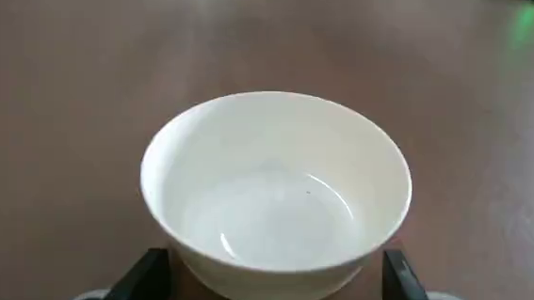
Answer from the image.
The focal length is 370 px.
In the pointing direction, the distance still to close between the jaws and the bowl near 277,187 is 0.046m.
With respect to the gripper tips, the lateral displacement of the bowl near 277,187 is 0.003m to the left.
